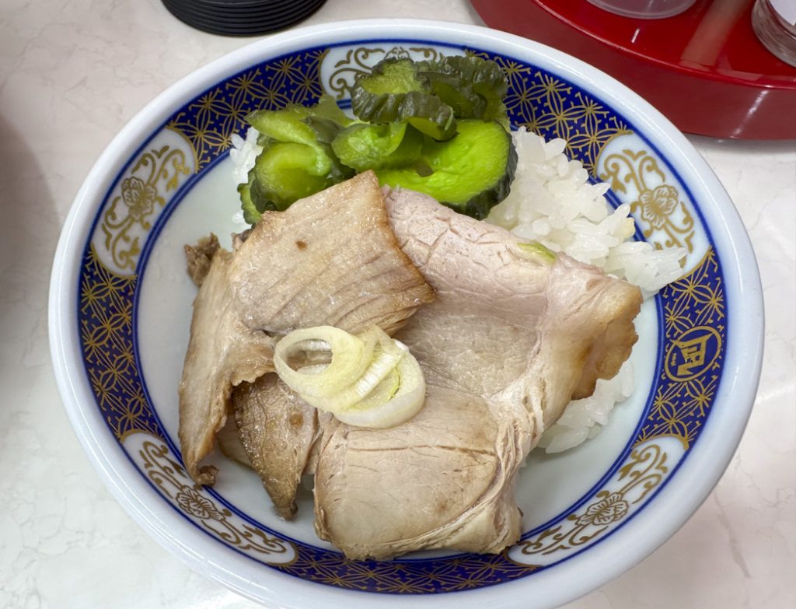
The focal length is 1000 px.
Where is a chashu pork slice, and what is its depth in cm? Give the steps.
Position in the image: (474, 387)
Edges: (375, 556), (544, 254)
Size in the image = √((544 - 375)² + (556 - 254)²) = 346 px
Physical size ≈ 6.6 cm
Depth = focal length × physical size / size in the image = 1000 × 6.6 / 346 = 19.1 cm
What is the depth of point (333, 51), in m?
0.235
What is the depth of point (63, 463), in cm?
23.2
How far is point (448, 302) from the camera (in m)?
0.199
